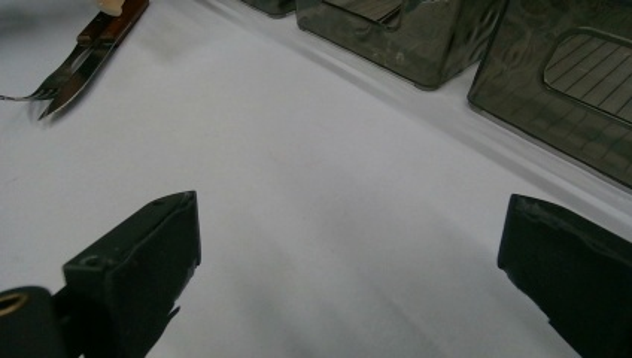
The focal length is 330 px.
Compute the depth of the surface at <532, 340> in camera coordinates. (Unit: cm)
Around 12.0 cm.
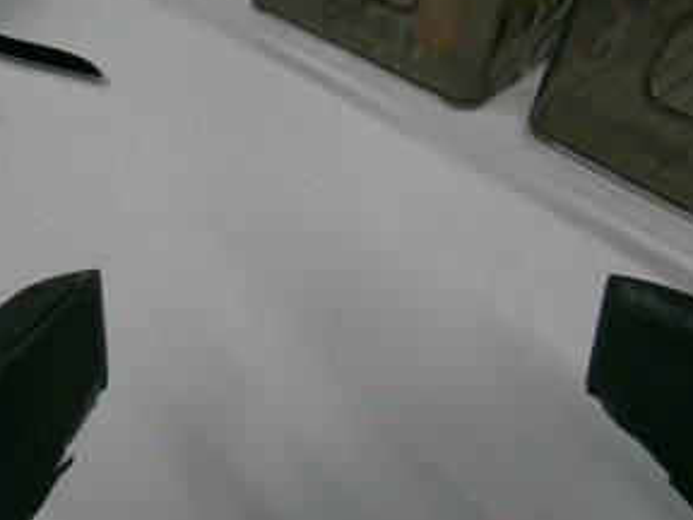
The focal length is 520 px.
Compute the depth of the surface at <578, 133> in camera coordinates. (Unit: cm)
Around 20.2 cm.
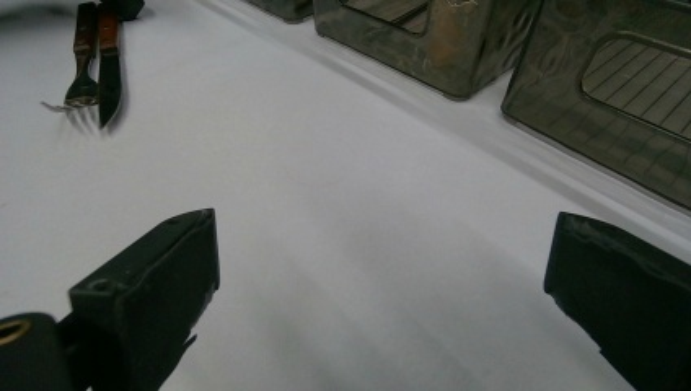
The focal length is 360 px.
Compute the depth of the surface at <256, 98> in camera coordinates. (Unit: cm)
Around 23.7 cm.
